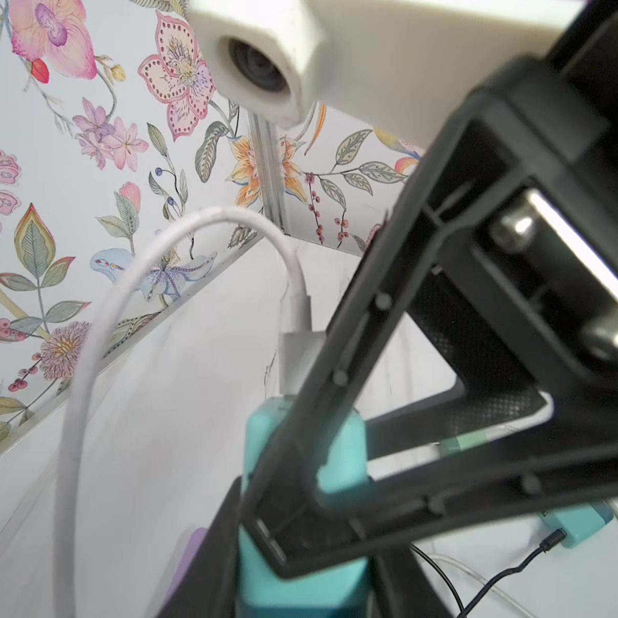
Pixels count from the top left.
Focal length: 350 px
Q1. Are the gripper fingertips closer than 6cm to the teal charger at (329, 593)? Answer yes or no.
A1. Yes.

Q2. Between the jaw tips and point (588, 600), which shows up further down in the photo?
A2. Point (588, 600).

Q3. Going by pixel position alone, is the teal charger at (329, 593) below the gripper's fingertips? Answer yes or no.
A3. Yes.

